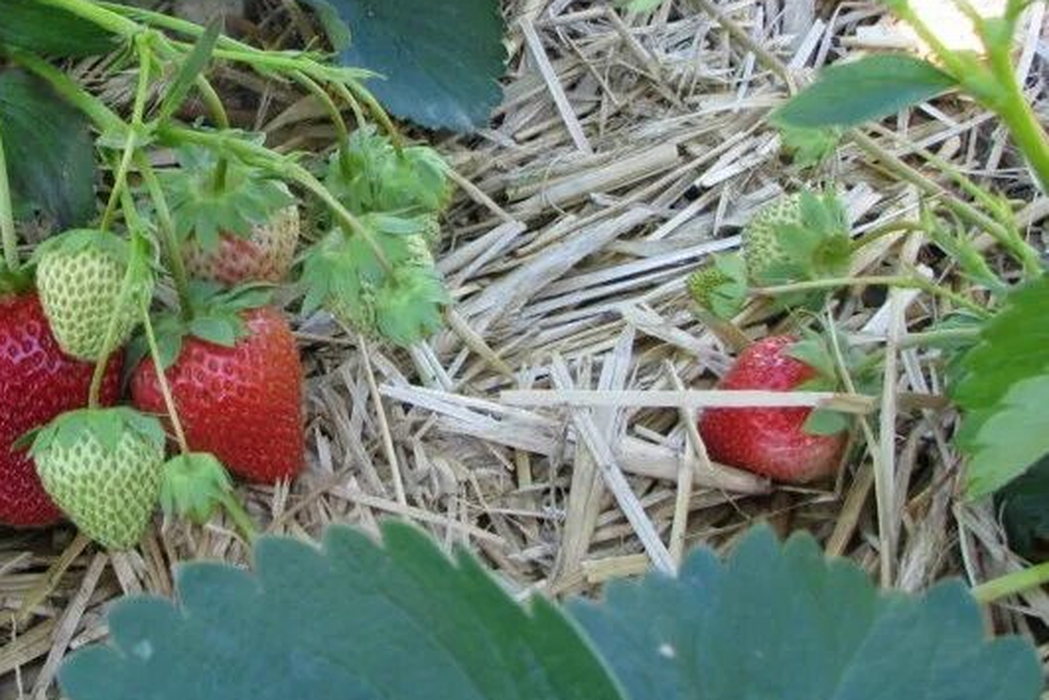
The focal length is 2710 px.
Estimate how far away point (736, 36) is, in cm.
57.0
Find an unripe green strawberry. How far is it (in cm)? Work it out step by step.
Pixel: (103, 472)
Edges: (79, 411), (135, 545)
Apparent size = sqrt((135 - 79)^2 + (545 - 411)^2) = 145 px
Real size: about 2.4 cm
Distance = focal length * real size / apparent size = 2710 * 2.4 / 145 = 44.9 cm
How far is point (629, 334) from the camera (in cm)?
51.7
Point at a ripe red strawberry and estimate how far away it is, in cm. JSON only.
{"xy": [4, 395], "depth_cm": 46.8}
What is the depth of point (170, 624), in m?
0.372
